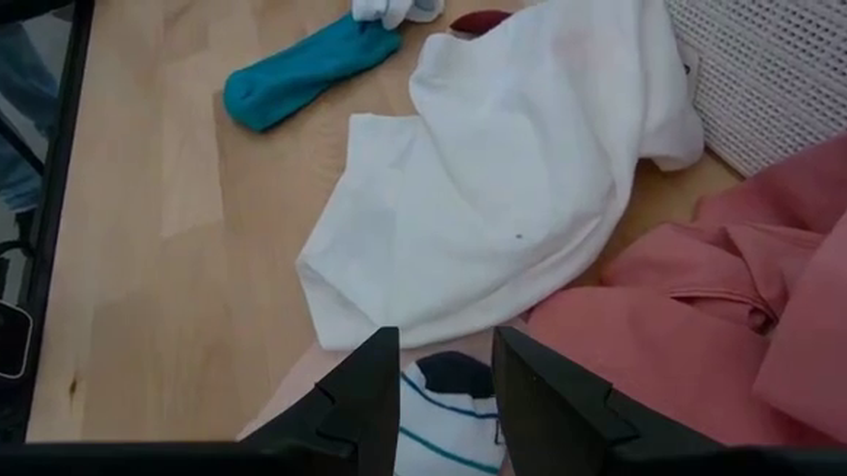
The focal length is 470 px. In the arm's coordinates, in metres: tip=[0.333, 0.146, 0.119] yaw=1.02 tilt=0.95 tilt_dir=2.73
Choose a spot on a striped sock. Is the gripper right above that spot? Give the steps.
Striped sock: pixel (434, 438)
Spot straight below the gripper: (473, 442)
Offset right in the picture ≈ -0.016 m
Offset up in the picture ≈ 0.002 m
Picture right, in the arm's axes = (cos(yaw), sin(yaw)) = (cos(1.02), sin(1.02)) = (0.523, 0.852)
Picture up, in the arm's axes = (-sin(yaw), cos(yaw)) = (-0.852, 0.523)
Move = offset right × picture right + offset up × picture up = -0.016 × (0.523, 0.852) + 0.002 × (-0.852, 0.523) = (-0.010, -0.013) m
Target = tip + move = (0.333, 0.146) + (-0.010, -0.013) = (0.323, 0.133) m
Distance to move = √((-0.010)² + (-0.013)²) = 0.016 m
Lined up (within 0.02 m)? 0.016 < 0.02, so yes
